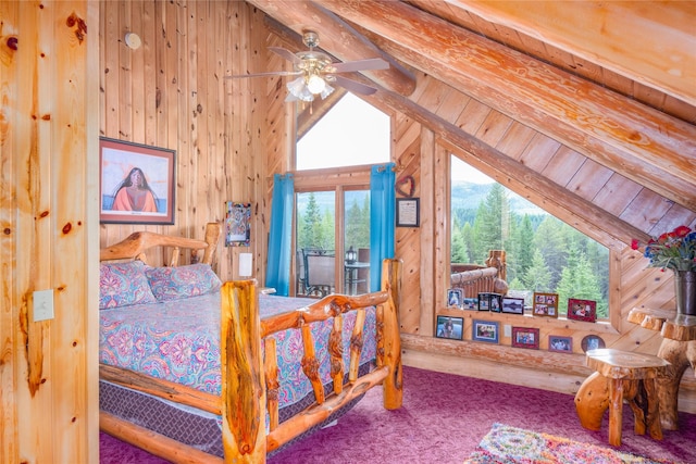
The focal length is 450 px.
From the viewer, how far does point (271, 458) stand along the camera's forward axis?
8.88 ft

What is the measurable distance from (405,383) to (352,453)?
1488 mm

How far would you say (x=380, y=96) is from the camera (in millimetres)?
4906

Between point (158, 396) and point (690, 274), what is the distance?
10.6ft

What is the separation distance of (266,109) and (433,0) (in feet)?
13.5

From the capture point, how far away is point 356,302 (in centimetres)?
299

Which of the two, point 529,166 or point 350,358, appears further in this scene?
point 529,166

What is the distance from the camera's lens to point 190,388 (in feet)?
7.79

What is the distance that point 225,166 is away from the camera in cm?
541

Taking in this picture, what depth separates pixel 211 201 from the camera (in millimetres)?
5203

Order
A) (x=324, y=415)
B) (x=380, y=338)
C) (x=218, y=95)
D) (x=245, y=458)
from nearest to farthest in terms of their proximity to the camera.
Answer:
(x=245, y=458)
(x=324, y=415)
(x=380, y=338)
(x=218, y=95)

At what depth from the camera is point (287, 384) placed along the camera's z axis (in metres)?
2.50

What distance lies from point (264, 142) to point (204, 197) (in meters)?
1.28

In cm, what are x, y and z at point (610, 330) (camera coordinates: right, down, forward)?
(223, 84, 379)

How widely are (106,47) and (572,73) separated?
4035 mm

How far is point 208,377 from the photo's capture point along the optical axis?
2.33 metres

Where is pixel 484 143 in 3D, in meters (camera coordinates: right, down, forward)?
(1.22, -0.79, 3.98)

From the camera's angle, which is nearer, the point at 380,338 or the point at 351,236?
the point at 380,338

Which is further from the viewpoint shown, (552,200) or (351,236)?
(351,236)

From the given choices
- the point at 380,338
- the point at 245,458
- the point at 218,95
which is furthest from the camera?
the point at 218,95

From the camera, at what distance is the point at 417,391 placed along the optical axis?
12.8 ft

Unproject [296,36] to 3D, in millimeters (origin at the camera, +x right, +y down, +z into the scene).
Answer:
(-660, -2500, 5699)

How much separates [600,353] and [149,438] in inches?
116
